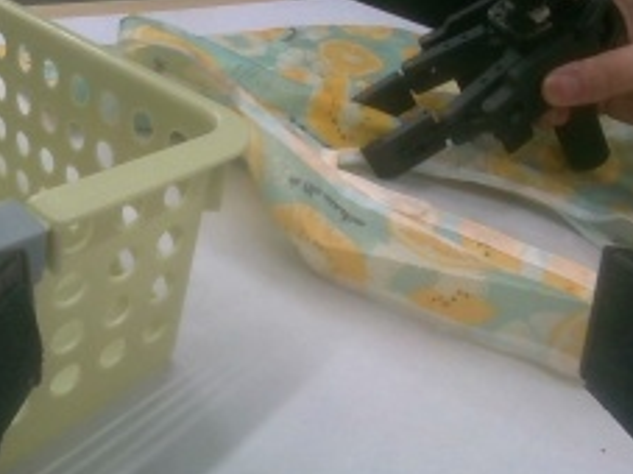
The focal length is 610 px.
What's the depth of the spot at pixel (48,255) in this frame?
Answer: Roughly 105 mm
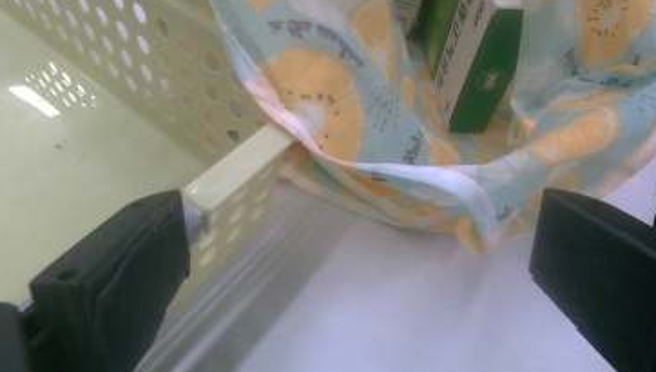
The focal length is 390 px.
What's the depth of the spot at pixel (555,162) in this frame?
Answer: Roughly 140 mm
